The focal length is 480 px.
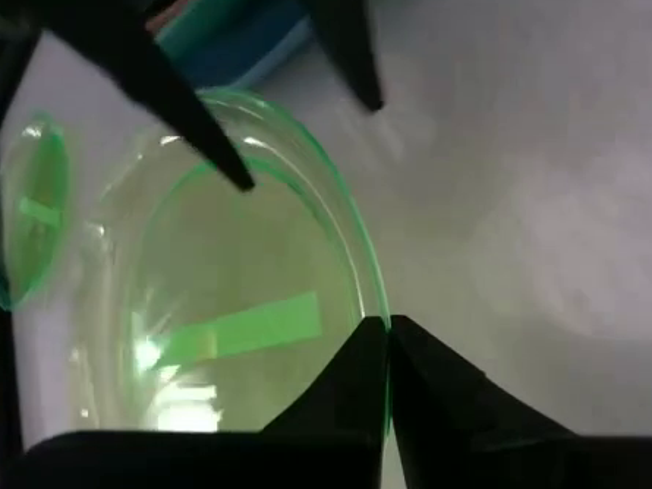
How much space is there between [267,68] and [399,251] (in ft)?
0.315

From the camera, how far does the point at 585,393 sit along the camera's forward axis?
0.363 ft

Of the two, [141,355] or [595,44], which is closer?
[595,44]

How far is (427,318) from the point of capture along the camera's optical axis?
141mm

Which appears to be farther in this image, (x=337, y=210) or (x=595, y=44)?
(x=337, y=210)

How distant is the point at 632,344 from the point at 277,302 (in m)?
0.109

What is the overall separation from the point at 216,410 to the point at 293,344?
0.164 feet

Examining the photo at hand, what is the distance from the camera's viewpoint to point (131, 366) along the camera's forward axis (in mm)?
232

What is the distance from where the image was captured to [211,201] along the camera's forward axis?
0.655 feet

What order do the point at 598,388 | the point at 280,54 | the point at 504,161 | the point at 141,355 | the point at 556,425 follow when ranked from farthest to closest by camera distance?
1. the point at 141,355
2. the point at 280,54
3. the point at 504,161
4. the point at 598,388
5. the point at 556,425

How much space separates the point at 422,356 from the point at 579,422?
0.190ft

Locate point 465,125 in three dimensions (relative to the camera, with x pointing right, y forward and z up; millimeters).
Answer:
(41, 140, 35)

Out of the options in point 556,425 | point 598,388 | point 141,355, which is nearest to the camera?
point 556,425

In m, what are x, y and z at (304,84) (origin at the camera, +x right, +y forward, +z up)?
(-0.009, 0.190, 0.064)

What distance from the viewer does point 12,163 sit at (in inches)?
16.37

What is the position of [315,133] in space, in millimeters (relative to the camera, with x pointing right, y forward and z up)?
(-4, 182, 42)

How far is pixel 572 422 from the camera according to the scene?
4.41 inches

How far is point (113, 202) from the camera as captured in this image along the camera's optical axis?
0.927 ft

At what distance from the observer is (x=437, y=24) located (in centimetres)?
15.1

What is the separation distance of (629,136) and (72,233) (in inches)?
12.90

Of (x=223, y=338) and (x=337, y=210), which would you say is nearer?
(x=337, y=210)

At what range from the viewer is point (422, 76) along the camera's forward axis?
0.152 m

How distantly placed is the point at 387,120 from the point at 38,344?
0.319 meters
